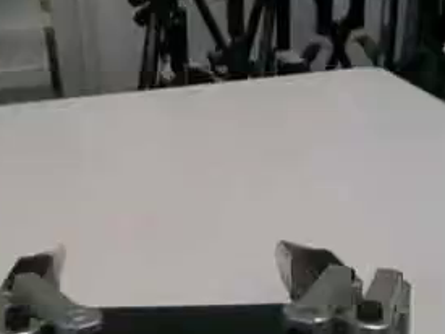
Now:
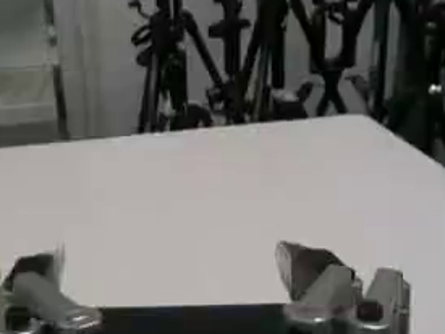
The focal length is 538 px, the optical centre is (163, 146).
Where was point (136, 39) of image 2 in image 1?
[134, 0]
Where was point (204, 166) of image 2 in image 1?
[207, 124]
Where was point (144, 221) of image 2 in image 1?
[141, 183]
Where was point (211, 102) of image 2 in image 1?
[213, 66]
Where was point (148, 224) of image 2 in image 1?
[145, 186]
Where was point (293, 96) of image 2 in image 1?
[299, 57]
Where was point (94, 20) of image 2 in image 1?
out of view
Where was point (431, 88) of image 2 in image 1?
out of view
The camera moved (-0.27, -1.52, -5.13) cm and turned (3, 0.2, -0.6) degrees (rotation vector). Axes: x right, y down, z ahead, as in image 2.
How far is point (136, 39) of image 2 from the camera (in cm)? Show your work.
Same point in image 1: (134, 0)
Lens distortion: small
Without the rotation = (134, 0) rotated by (-3, -0.2, 0.6) degrees = (134, 30)
Shift in y = 30 - 39 = -9 px, too small to triangulate
Estimated depth ~ 141.7 cm
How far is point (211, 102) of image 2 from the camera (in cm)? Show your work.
Same point in image 1: (213, 66)
Lens distortion: small
Without the rotation = (213, 66) rotated by (-3, -0.2, 0.6) degrees = (211, 95)
Shift in y = 95 - 102 = -7 px, too small to triangulate
Estimated depth ~ 127.1 cm
